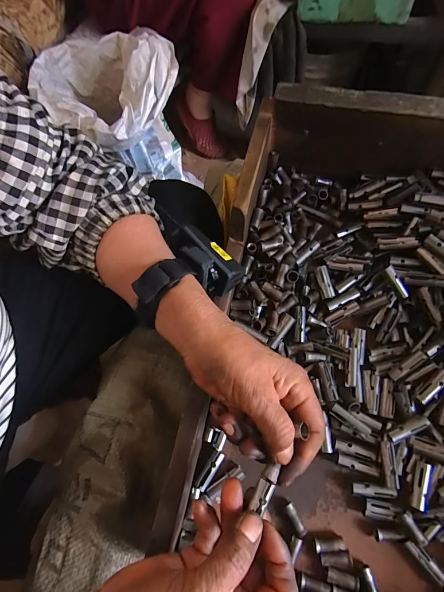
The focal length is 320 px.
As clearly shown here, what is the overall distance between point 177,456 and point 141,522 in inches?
4.12

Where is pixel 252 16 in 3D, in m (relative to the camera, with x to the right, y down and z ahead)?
(0.062, -0.569, 0.652)

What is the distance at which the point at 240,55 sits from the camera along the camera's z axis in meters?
0.770

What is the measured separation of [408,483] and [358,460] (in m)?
0.045

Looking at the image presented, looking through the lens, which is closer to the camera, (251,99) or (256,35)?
(256,35)

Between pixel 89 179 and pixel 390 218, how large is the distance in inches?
12.38

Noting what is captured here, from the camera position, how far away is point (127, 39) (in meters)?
0.682

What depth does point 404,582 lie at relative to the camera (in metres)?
0.265

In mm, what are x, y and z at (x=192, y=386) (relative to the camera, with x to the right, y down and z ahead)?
(-32, 97, 345)

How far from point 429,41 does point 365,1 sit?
152 millimetres

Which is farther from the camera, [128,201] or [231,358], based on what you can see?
[128,201]

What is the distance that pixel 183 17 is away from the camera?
744 millimetres

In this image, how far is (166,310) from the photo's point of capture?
26.1 cm

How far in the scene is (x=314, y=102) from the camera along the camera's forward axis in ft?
1.039

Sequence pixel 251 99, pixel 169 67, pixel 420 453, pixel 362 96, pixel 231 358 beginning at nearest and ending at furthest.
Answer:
pixel 231 358, pixel 420 453, pixel 362 96, pixel 169 67, pixel 251 99

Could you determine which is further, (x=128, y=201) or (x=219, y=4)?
(x=219, y=4)

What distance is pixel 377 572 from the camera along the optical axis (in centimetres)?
26.9

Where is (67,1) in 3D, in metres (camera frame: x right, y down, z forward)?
(-0.412, -0.788, 0.857)

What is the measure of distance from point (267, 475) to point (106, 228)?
0.235 metres

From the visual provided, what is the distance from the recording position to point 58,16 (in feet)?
2.879

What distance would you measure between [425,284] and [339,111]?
0.189 m

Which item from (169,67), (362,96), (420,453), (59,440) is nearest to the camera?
(420,453)

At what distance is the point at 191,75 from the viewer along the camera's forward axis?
0.923 meters
